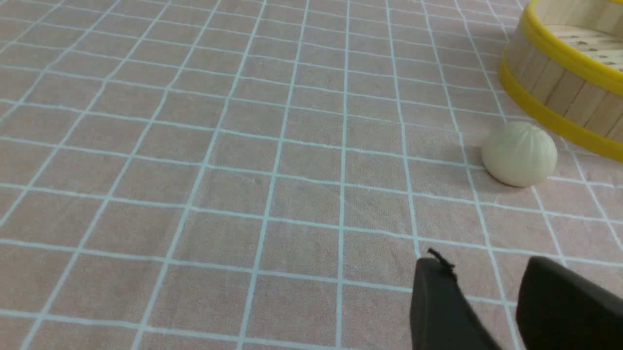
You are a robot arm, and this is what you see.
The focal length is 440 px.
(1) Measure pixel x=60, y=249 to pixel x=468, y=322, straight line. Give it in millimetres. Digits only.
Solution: 230
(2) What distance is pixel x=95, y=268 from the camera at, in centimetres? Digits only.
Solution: 23.5
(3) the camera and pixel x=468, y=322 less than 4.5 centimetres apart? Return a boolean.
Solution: false
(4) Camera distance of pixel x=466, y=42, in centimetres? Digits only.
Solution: 50.9
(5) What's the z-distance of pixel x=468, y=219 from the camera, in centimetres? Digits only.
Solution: 30.4
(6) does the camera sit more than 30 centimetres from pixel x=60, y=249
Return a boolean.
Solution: false
